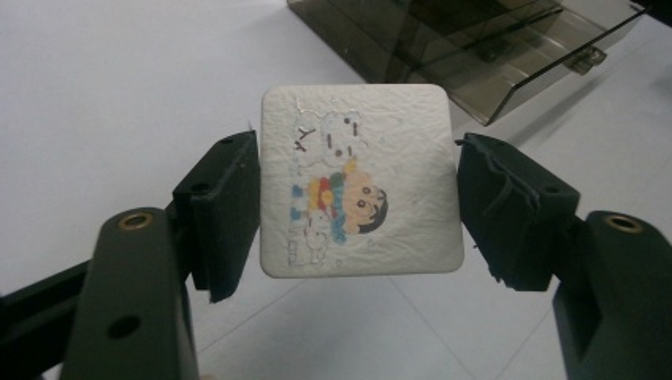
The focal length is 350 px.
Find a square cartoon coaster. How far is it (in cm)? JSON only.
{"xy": [360, 205], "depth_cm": 9.1}
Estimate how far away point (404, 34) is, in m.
0.227
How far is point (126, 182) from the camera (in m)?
0.185
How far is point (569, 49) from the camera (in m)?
0.330
